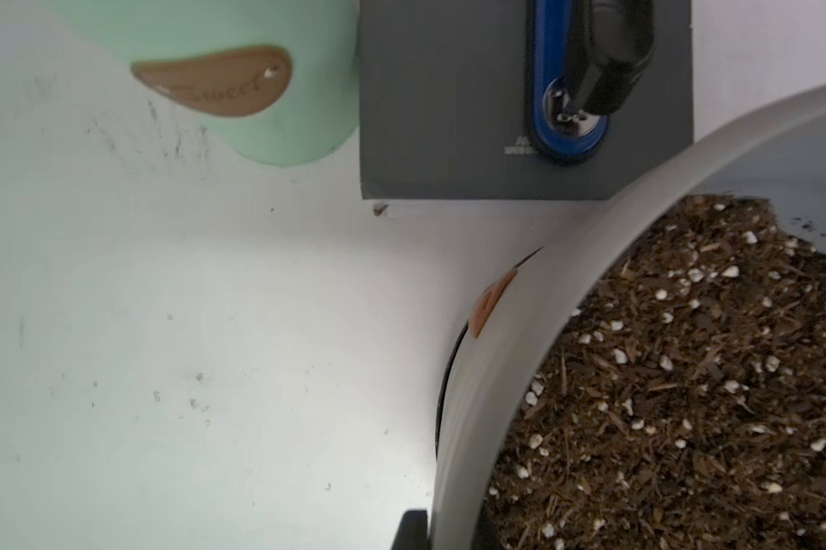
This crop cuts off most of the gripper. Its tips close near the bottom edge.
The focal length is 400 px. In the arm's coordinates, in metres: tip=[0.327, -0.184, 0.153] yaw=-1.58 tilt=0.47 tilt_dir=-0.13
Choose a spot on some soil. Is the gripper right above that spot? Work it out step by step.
Soil: at (733, 479)
Spot straight below the gripper: (449, 528)
Gap right in the image: about 0.097 m
Gap up in the image: about -0.006 m (measured in the arm's xy plane; from this camera angle, the point appears above the landing spot)
Image right, in the arm's axes = (cos(yaw), sin(yaw)) = (cos(-1.58), sin(-1.58)) = (-0.009, -1.000)
Image up, in the arm's axes = (-sin(yaw), cos(yaw)) = (1.000, -0.009)
Move = gap right * image right + gap up * image up = 0.097 * (-0.009, -1.000) + (-0.006) * (1.000, -0.009) = (-0.007, -0.097) m
New position = tip + move = (0.327, -0.184) + (-0.007, -0.097) = (0.320, -0.281) m
Distance to move = sqrt((-0.007)^2 + (-0.097)^2) = 0.097 m
Lined up (within 0.02 m)? 0.097 >= 0.02, so no
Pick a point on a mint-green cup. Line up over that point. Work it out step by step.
Mint-green cup: at (230, 25)
Spot straight below the gripper: (449, 528)
Gap right in the image: about -0.069 m
Gap up in the image: about 0.136 m
Image right, in the arm's axes = (cos(yaw), sin(yaw)) = (cos(-1.58), sin(-1.58)) = (-0.009, -1.000)
Image up, in the arm's axes = (-sin(yaw), cos(yaw)) = (1.000, -0.009)
Move = gap right * image right + gap up * image up = -0.069 * (-0.009, -1.000) + 0.136 * (1.000, -0.009) = (0.137, 0.068) m
New position = tip + move = (0.327, -0.184) + (0.137, 0.068) = (0.464, -0.116) m
Distance to move = sqrt(0.137^2 + 0.068^2) = 0.153 m
Lined up already (within 0.02 m)? 0.153 >= 0.02, so no
